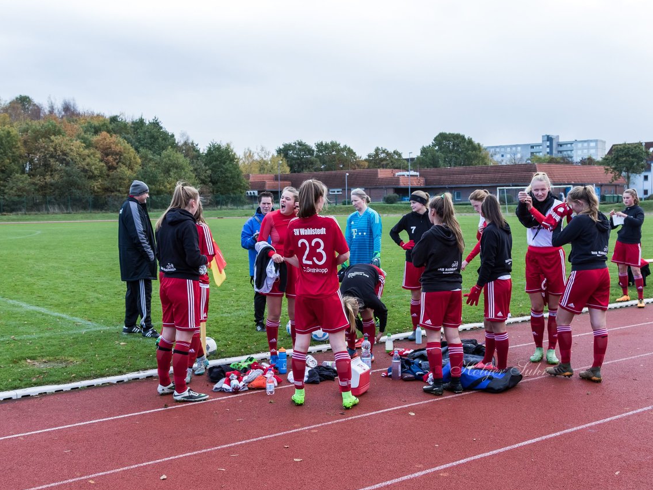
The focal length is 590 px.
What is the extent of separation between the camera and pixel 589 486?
13.5 feet

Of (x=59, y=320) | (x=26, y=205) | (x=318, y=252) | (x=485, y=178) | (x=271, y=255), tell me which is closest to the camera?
(x=318, y=252)

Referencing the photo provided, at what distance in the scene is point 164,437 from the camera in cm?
501

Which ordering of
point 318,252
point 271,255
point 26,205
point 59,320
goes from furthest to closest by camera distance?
point 26,205, point 59,320, point 271,255, point 318,252

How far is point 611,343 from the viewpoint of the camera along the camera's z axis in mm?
8177

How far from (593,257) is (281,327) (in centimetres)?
471

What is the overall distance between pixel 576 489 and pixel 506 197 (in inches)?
2451

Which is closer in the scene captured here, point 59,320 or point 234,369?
point 234,369

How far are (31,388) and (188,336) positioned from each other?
1.87 meters

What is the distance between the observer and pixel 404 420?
5393 mm

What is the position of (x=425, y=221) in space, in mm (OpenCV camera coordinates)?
(1325, -313, 7888)

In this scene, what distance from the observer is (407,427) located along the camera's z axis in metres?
5.22

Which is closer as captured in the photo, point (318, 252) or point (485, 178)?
point (318, 252)

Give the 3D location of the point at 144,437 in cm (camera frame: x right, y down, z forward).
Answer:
(-156, 165, 501)

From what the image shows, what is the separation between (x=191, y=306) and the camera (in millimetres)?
5842

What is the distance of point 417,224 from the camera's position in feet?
26.1

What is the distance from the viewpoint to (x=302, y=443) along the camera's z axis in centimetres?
485

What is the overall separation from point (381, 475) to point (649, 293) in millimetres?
10087

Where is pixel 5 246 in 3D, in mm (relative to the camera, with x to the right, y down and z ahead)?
(-12925, 59, 23384)

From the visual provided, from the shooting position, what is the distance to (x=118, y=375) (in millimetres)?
6794

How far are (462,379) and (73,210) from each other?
186ft

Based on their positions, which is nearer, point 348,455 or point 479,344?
point 348,455

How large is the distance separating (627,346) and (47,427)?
714 cm
